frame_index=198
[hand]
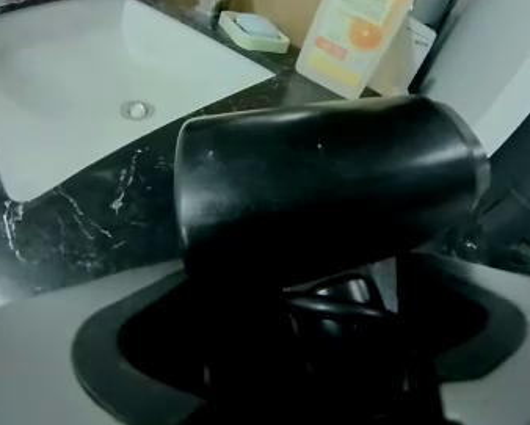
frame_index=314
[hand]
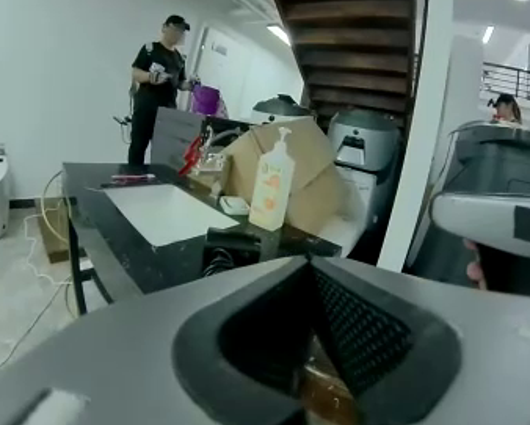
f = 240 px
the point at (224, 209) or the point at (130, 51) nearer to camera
The point at (224, 209)
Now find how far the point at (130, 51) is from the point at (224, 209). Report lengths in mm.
2463 mm
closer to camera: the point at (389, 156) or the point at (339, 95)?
The point at (389, 156)
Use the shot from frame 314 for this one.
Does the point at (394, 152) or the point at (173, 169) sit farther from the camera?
The point at (394, 152)
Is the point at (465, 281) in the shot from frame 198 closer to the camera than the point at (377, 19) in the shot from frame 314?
Yes
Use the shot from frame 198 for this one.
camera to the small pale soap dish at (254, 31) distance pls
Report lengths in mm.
281 mm
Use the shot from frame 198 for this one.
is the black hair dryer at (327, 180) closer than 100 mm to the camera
Yes
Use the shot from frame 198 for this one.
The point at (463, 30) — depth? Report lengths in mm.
732 mm
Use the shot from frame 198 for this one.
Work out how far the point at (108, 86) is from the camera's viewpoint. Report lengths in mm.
367 mm
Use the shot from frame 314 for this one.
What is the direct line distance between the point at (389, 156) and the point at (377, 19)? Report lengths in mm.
1180 mm
